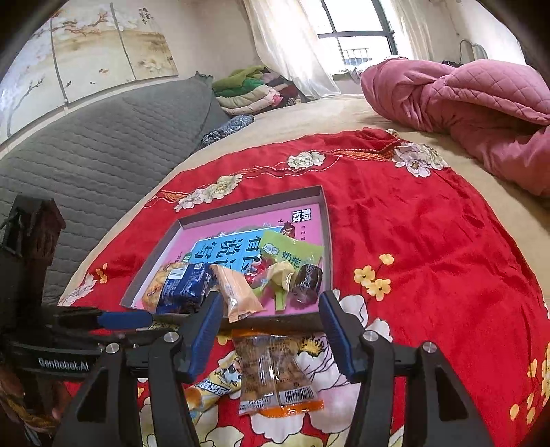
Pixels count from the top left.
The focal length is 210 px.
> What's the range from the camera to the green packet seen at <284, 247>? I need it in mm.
249
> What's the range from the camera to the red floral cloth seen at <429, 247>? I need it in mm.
207
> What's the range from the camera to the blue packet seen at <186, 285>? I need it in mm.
219
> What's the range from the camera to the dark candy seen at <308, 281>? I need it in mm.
196
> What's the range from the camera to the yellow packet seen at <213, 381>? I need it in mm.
154
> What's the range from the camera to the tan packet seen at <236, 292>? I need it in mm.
190
